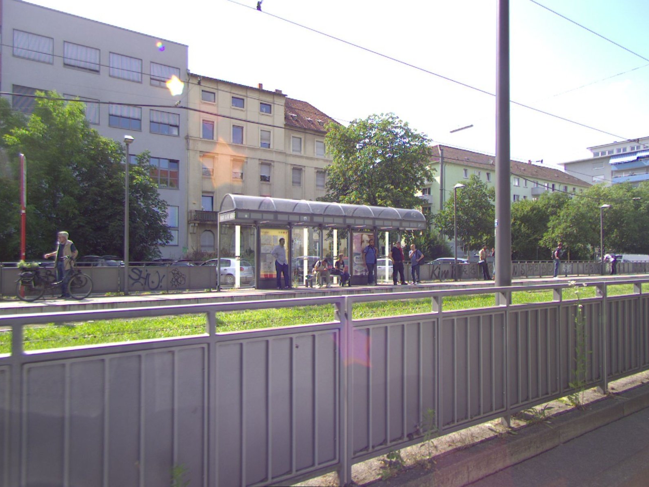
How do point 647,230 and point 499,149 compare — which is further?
point 647,230

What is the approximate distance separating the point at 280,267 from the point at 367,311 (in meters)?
4.97

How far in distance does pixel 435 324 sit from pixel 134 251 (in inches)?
851

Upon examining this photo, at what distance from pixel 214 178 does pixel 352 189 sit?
15.9 meters

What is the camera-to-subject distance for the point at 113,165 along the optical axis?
75.0 feet

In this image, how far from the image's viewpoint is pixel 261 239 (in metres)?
14.3

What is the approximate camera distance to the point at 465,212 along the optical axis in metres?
33.4

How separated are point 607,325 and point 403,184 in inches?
1104

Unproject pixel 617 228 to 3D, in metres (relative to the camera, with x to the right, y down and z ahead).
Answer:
(39.57, -1.90, 56.46)

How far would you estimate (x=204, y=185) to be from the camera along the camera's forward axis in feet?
126

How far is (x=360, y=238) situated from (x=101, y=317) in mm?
10617

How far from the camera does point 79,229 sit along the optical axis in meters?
20.3

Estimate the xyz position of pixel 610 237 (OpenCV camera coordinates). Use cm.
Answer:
(3981, -85, 5811)

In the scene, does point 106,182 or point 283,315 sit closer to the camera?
point 283,315

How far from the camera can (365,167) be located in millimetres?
31057

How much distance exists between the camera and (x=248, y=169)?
41001mm

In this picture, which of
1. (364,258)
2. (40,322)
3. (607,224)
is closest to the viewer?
(40,322)

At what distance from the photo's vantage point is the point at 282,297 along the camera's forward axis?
1203cm

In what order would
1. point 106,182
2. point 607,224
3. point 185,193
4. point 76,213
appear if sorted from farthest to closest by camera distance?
point 607,224
point 185,193
point 106,182
point 76,213

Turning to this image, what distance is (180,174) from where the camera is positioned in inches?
1466

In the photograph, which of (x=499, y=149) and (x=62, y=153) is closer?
(x=499, y=149)

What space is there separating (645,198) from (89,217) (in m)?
66.9

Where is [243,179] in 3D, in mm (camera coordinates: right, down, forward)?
(-8387, -6354, 40758)
